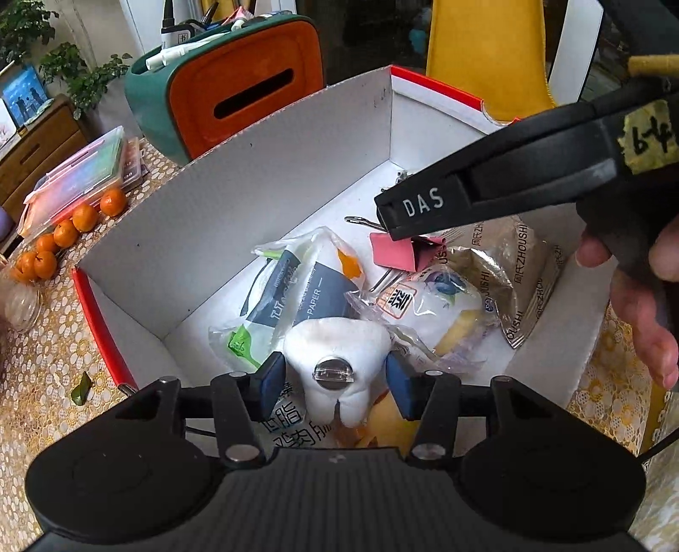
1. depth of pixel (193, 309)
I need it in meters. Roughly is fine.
Approx. 0.23 meters
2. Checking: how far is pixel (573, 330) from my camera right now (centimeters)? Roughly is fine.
Approx. 12 centimeters
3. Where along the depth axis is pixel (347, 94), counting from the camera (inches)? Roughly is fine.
Approx. 8 inches
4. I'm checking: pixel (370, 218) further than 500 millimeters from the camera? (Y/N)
N
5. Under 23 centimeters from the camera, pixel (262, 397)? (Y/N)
Y
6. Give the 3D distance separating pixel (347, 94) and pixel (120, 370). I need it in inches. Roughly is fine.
Approx. 9 inches
